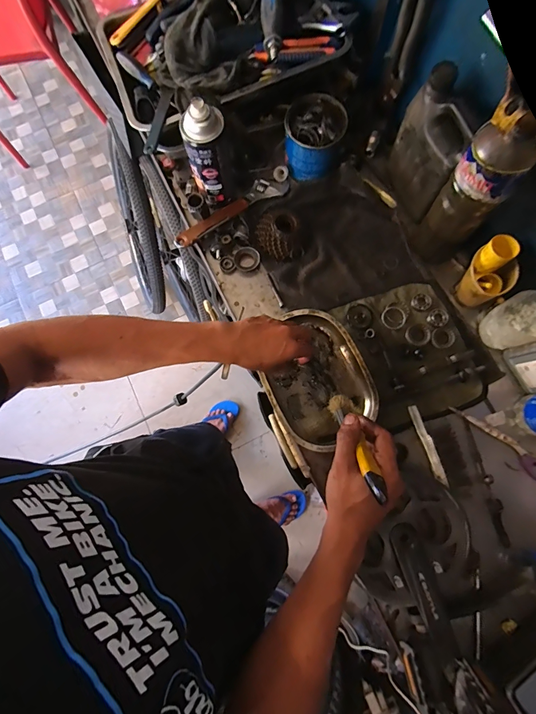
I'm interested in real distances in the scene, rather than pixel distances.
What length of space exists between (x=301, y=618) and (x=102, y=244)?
166.6 cm

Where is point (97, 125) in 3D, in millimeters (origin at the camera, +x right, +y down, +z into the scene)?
(-849, -1154, 1733)

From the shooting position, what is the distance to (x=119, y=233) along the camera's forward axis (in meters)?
1.602

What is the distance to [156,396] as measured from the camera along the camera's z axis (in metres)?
1.483

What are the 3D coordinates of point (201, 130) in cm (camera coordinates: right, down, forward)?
(-9.2, -31.6, 48.4)

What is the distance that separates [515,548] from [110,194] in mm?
1909

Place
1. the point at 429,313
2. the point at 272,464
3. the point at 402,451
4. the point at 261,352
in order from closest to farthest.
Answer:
the point at 261,352, the point at 402,451, the point at 429,313, the point at 272,464

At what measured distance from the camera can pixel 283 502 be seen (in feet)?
4.268

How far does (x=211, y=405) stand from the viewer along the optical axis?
4.700 ft

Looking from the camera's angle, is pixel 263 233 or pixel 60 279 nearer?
pixel 263 233

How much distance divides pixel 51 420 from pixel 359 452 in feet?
4.610

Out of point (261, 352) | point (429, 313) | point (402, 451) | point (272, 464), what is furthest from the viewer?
point (272, 464)

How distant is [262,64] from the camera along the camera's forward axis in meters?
0.582

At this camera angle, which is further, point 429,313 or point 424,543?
point 429,313

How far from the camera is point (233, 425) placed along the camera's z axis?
1.403m

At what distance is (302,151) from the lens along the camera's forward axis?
1.951ft

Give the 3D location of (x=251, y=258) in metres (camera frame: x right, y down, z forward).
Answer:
(-0.029, -0.176, 0.622)

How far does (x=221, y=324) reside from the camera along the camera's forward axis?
1.514 feet

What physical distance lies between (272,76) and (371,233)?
12.02 inches

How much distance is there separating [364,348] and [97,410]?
4.054 ft

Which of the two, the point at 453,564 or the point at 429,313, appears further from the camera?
the point at 429,313

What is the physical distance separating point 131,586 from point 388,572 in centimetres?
39.3

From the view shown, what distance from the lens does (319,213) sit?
2.082 ft
